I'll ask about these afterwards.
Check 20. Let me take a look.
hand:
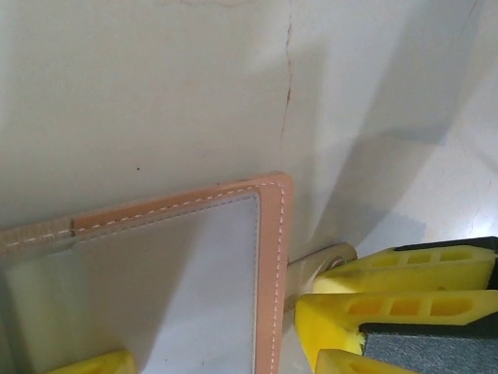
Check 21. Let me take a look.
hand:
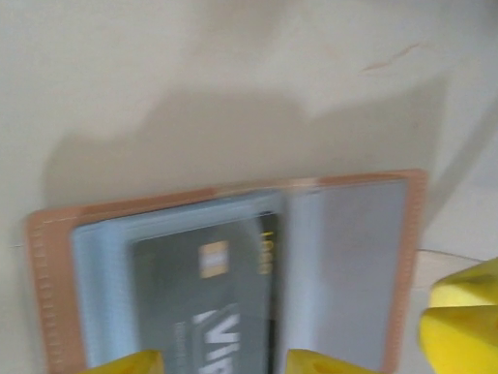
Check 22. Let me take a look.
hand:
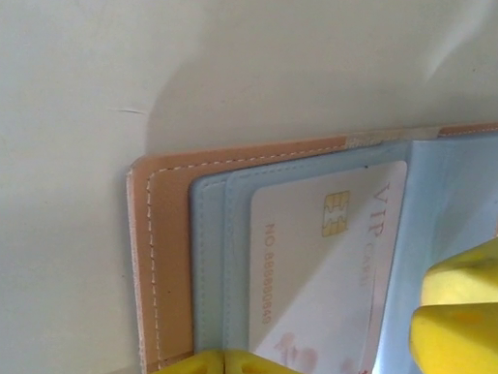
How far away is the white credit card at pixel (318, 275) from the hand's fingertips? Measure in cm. 3.4
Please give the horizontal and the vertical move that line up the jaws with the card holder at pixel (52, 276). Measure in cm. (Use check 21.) 4.7 to the left, then 1.5 up
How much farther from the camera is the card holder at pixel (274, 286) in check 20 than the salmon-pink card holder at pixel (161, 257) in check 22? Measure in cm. 4.8
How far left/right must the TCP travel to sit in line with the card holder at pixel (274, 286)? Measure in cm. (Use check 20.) 1.7 to the right
